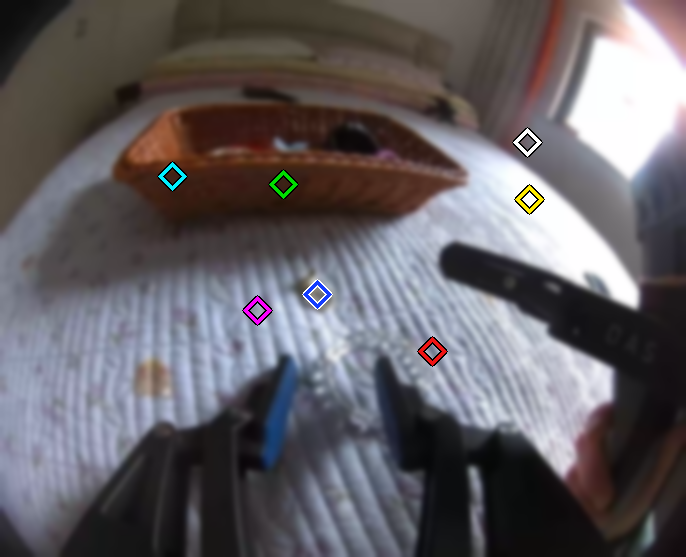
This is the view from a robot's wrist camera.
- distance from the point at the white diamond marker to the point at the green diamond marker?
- 2.117 m.
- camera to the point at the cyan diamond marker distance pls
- 0.119 m.
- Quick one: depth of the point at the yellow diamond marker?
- 0.485 m.
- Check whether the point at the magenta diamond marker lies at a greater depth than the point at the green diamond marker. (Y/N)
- N.
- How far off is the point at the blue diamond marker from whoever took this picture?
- 0.161 m.
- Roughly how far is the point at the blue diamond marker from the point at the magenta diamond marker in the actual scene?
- 0.039 m.
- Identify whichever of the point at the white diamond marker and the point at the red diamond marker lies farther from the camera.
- The point at the white diamond marker.
